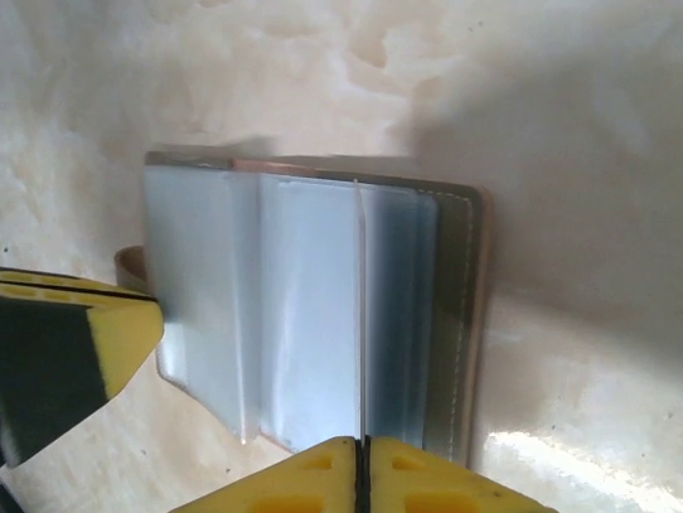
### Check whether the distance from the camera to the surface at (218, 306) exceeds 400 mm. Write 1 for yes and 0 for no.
0

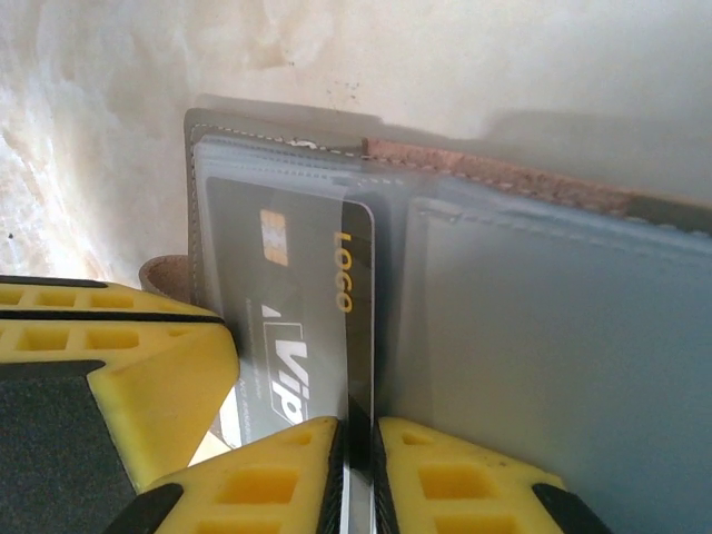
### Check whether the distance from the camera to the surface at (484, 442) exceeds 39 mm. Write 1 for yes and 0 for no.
1

